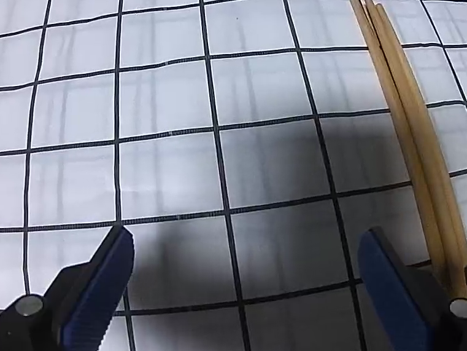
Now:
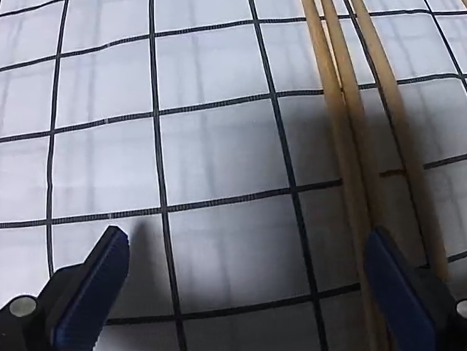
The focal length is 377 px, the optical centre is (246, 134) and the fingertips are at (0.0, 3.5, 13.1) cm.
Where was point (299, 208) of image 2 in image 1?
[339, 211]
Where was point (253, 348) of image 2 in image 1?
[304, 326]
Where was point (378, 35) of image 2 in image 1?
[400, 65]
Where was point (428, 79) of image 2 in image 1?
[437, 105]
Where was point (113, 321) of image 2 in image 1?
[181, 309]
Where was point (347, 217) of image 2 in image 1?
[377, 218]
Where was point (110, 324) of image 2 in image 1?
[178, 313]
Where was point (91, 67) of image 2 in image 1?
[151, 83]
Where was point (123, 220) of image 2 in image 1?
[189, 221]
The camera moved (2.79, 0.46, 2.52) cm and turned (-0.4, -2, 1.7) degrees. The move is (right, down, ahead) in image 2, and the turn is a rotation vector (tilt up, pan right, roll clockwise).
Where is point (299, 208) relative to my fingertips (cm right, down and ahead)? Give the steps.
In image 1: (339, 211)
Lens distortion: small
With the camera's turn undone = (339, 211) rotated by (0.4, 2, -1.7) degrees = (355, 206)
Shift in x = 355 - 299 = 56 px
Pixels from centre = 355 - 246 = 109 px
Depth = (focal length × move right - pixels from centre × move ahead) / shift = (377 × 2.79 - 109 × 2.52) / 56 = (1051.83 - 274.68) / 56 = 777.15 / 56 = 13.9 cm
Right of the camera = (x - centre x) × depth / focal length = (299 - 246) × 13.9 / 377 = 2.0 cm
Down from the camera = (y - centre y) × depth / focal length = (208 - 134) × 13.9 / 377 = 2.7 cm
Offset = (right, down, depth) - fingertips = (2.0, 2.7, 13.9) - (0.0, 3.5, 13.1) = (2.0, -0.8, 0.8) cm
Would closing now pinch that exact spot? maybe
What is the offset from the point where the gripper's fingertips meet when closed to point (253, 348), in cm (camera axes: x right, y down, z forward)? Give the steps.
In image 1: (304, 326)
Lens distortion: too large to triangulate
Estimated depth ≈ 11.1 cm
Right of the camera ≈ 0.3 cm
Down from the camera ≈ 7.1 cm
Offset = (right, down, depth) - fingertips = (0.3, 7.1, 11.1) - (0.0, 3.5, 13.1) = (0.3, 3.6, -2.0) cm
Would closing now pinch that exact spot? no
